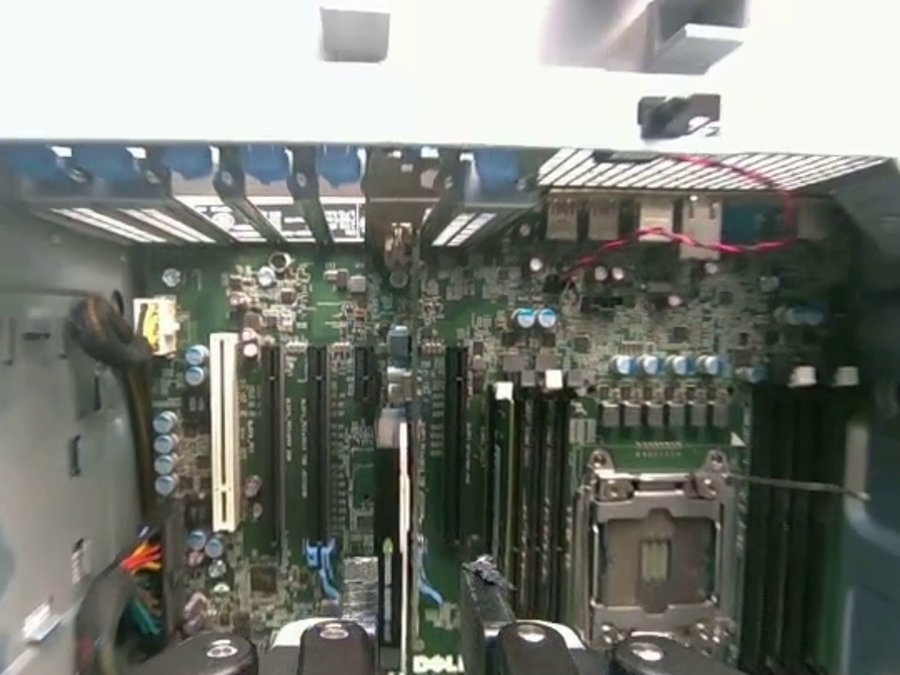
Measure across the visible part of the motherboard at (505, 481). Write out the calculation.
True size ≈ 27.0 cm
Endpoints: (184, 517), (764, 453)
Size in pixels = √((764 − 184)² + (517 − 453)²) = 584 px
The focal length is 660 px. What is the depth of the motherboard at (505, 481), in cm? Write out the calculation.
Depth = focal length × true size / size in pixels = 660 × 27.0 / 584 = 30.5 cm
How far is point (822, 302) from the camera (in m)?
0.301
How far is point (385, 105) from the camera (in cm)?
14.1
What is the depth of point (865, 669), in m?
0.297
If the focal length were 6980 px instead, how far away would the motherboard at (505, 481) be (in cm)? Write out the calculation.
Depth = focal length × true size / size in pixels = 6980 × 27.0 / 584 = 322.7 cm
